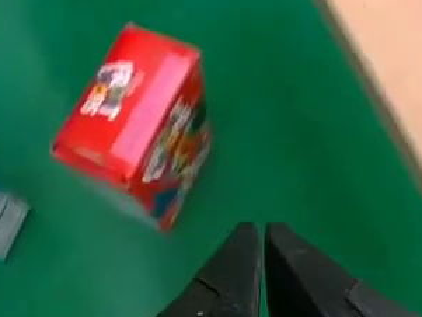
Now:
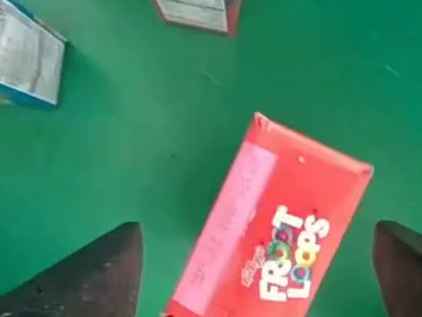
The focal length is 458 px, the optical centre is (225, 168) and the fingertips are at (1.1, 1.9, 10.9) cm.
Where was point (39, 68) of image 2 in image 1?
out of view
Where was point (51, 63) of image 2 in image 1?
[8, 227]
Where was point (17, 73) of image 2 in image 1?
out of view
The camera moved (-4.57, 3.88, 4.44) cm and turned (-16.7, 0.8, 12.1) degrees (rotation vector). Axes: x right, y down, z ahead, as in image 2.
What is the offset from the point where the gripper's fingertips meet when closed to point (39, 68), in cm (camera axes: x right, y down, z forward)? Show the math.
Same point in image 1: out of view, so can't triangulate
Depth ≈ 23.5 cm
Right of the camera = (x - centre x) * depth / focal length = (39 - 225) * 23.5 / 458 = -9.5 cm
Down from the camera = (y - centre y) * depth / focal length = (68 - 168) * 23.5 / 458 = -5.1 cm
From the fingertips = (right, down, depth) - fingertips = (-9.5, -5.1, 23.5) - (1.1, 1.9, 10.9) = (-10.6, -7.0, 12.6) cm
Would closing now pinch that exact spot? no
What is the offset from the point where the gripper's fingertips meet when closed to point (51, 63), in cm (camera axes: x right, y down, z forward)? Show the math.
Same point in image 1: (8, 227)
Lens distortion: small
Without the rotation = (8, 227) rotated by (16.7, -0.8, -12.1) degrees = (5, 139)
Shift in y = 139 - 63 = 76 px
Pixels from centre = 139 - 168 = -29 px
Depth = (focal length * move down - pixels from centre * move ahead) / shift = (458 * 3.88 - (-29) * 4.44) / 76 = (1777.04 - (-128.76)) / 76 = 1905.8 / 76 = 25.1 cm
Right of the camera = (x - centre x) * depth / focal length = (51 - 225) * 25.1 / 458 = -9.5 cm
Down from the camera = (y - centre y) * depth / focal length = (63 - 168) * 25.1 / 458 = -5.8 cm
From the fingertips = (right, down, depth) - fingertips = (-9.5, -5.8, 25.1) - (1.1, 1.9, 10.9) = (-10.6, -7.7, 14.2) cm
Would closing now pinch that exact spot? no
